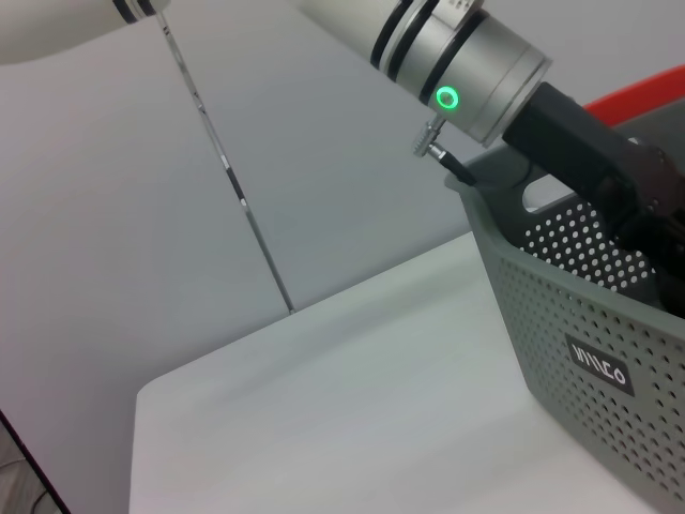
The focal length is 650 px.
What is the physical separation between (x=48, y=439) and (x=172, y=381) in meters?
0.203

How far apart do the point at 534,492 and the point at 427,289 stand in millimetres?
362

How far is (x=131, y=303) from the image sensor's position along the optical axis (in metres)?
0.829

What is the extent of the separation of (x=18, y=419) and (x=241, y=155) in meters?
0.448

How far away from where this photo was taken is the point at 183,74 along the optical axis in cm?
76.1

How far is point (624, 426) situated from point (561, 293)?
8.4 cm

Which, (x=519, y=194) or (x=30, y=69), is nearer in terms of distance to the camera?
(x=519, y=194)

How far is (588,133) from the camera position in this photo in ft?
1.247

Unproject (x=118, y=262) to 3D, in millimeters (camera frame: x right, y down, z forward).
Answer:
(-287, 4, 809)

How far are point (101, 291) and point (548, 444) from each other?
57.8 cm

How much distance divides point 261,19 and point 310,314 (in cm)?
36.4

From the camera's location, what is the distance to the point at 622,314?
30.9 centimetres

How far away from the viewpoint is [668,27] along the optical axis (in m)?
0.850

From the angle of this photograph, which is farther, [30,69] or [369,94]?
[369,94]

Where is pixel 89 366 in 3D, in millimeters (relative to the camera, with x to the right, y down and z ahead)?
(-335, 139, 842)

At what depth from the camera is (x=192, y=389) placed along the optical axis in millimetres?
771

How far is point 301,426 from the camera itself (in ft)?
1.997

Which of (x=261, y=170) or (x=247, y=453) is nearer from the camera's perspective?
(x=247, y=453)

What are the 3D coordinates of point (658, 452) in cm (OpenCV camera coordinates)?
(16.5, 10.3, 34.9)

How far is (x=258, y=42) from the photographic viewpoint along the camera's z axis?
2.529 feet

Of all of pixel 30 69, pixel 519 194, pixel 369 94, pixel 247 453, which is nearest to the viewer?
pixel 519 194

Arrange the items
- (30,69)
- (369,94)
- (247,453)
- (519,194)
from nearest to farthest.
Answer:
(519,194), (247,453), (30,69), (369,94)

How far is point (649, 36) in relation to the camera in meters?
0.844
